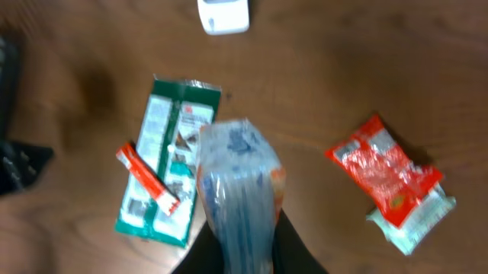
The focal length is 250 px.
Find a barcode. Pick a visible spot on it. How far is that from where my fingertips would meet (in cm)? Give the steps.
Where the fingertips would meet: at (241, 226), depth ≈ 9.5 cm
Barcode: at (343, 151), depth ≈ 42.4 cm
Ahead = object depth - fingertip depth = 42.4 - 9.5 = 32.9 cm
Right of the fingertips ≈ 17.5 cm
Down from the fingertips ≈ -0.7 cm
Straight-line distance = √(ahead² + right² + down²) = √(32.9² + 17.5² + (-0.7)²) = 37.3 cm
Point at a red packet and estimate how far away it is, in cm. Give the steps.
Pixel: (397, 182)
Edges: (349, 138), (420, 202)
Size in the image = √((420 - 349)² + (202 - 138)²) = 96 px
Real size ≈ 14.9 cm
Depth = focal length · real size / size in the image = 250 · 14.9 / 96 = 38.8 cm
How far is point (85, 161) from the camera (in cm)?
48.9
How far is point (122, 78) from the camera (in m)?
0.50
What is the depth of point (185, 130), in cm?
46.1
